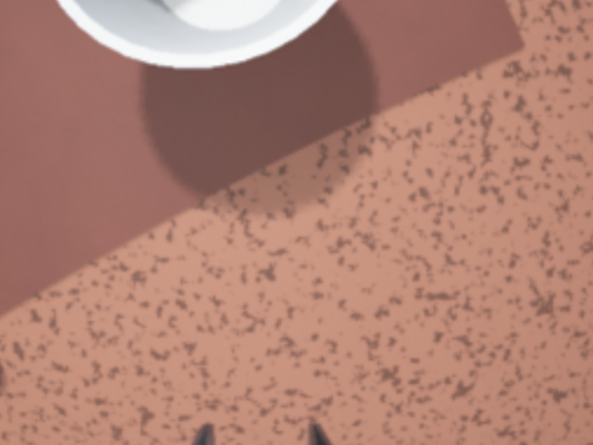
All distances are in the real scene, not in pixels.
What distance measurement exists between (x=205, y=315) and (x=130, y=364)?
0.141ft

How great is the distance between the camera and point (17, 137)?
0.218 m

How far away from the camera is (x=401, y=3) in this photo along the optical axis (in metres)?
0.213

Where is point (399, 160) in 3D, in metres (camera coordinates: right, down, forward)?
(0.041, -0.025, 0.231)

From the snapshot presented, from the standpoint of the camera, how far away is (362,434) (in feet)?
0.863

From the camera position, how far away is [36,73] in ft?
0.696

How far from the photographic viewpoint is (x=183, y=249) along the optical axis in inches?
9.29

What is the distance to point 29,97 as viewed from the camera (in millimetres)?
214

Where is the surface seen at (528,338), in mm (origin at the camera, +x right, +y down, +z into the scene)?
(109, 52, 254)

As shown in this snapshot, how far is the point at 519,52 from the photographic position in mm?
221

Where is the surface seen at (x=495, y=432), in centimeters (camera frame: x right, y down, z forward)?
(10.2, 10.3, 26.7)

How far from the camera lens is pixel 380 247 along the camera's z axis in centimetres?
24.0

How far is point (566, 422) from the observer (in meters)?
0.268
